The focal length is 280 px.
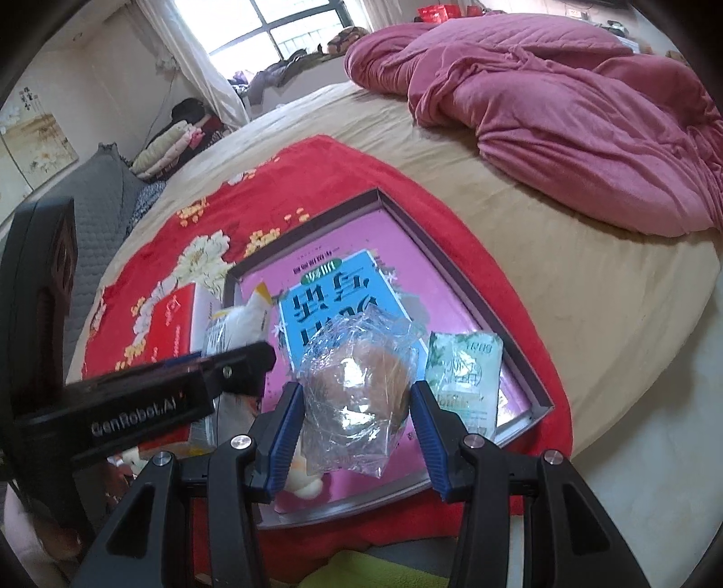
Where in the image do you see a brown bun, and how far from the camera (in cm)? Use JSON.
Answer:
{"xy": [357, 394], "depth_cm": 10.0}

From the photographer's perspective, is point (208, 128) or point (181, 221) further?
point (208, 128)

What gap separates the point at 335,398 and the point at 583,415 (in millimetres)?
204

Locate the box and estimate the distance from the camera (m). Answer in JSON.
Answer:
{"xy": [493, 326], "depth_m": 0.184}

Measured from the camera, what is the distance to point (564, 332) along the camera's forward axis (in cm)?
18.6

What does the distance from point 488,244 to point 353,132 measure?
0.519 m

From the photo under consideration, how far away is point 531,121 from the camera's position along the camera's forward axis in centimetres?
22.1

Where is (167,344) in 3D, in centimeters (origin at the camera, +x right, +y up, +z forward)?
(-17.5, -2.6, 21.0)

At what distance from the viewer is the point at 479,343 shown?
6.81 inches

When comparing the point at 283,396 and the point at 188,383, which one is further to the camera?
the point at 283,396

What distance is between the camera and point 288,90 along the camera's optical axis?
1980mm

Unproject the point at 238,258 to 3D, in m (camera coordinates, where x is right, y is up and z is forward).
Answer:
(-0.189, 0.090, 0.402)

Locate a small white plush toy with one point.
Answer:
(307, 480)

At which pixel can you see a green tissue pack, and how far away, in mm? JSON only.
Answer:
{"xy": [466, 376], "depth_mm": 163}

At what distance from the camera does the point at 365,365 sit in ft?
0.341

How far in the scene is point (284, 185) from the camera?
19.20 inches

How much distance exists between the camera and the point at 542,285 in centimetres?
21.3

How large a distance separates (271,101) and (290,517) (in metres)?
3.018

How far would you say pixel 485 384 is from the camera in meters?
0.157

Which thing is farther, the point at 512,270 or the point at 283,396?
the point at 512,270

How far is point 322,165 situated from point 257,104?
250.1 cm
